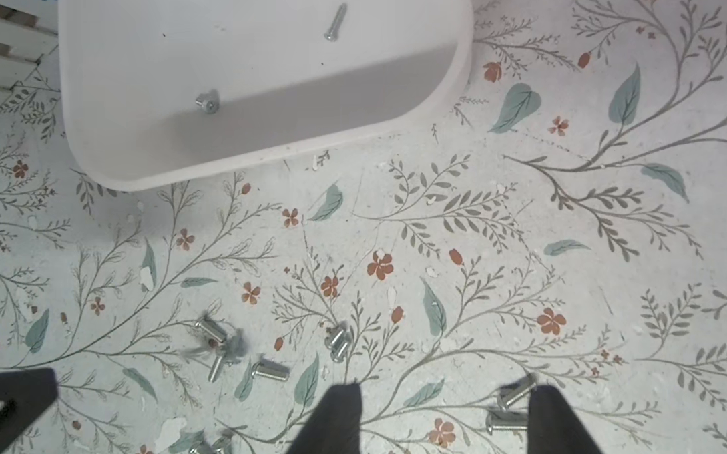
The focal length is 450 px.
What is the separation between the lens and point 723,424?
21.5cm

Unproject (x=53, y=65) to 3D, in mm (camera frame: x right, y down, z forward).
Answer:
(-245, -125, 394)

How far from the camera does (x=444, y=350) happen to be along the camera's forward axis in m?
0.27

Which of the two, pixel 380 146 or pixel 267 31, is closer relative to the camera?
pixel 380 146

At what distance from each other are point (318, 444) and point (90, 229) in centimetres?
36.0

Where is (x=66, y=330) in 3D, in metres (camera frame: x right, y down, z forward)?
(-0.217, 0.068, 0.395)

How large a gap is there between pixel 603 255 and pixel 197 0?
317mm

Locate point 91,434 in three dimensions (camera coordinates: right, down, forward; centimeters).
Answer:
(-19.0, 13.5, 38.6)

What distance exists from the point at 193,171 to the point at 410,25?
0.15 meters

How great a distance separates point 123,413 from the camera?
0.37 metres

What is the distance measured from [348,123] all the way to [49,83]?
0.879 feet

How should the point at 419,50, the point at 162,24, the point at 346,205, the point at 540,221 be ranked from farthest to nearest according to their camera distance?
the point at 162,24, the point at 346,205, the point at 419,50, the point at 540,221

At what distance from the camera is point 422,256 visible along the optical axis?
10.87 inches

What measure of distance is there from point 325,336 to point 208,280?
9.4 cm

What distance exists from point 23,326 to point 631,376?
440mm

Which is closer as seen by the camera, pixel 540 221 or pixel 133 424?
pixel 540 221

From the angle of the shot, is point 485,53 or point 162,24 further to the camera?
point 162,24

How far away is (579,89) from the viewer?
0.761ft

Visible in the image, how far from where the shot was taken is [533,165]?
0.805 feet

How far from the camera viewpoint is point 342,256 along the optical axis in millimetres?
298

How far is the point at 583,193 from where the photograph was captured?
0.23 metres

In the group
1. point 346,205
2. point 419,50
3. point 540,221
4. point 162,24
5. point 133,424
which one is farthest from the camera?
point 133,424

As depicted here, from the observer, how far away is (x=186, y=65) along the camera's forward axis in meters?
0.34
